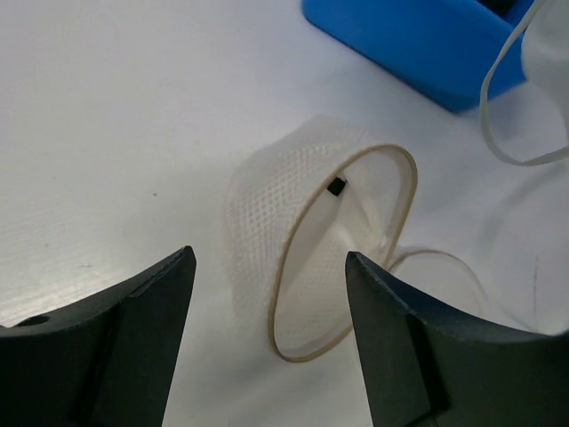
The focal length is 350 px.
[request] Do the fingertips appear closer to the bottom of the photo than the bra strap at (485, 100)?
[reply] yes
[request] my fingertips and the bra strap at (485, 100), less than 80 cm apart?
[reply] yes
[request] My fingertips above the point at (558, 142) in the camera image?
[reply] no
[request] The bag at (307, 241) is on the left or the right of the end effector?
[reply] right
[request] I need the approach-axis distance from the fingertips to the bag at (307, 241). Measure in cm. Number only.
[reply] 10.5
